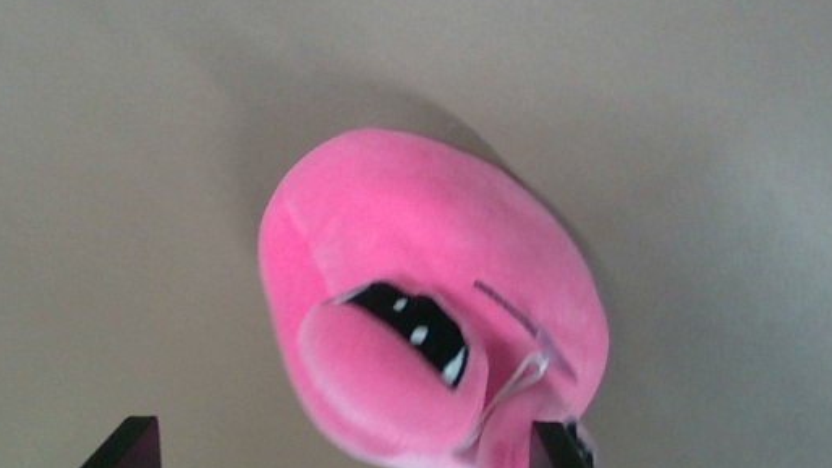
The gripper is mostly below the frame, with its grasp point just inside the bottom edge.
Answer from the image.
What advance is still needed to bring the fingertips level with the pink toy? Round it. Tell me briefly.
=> About 4 centimeters.
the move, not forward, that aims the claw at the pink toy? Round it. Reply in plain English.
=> 3 centimeters to the right and 3 centimeters up, then it's aligned.
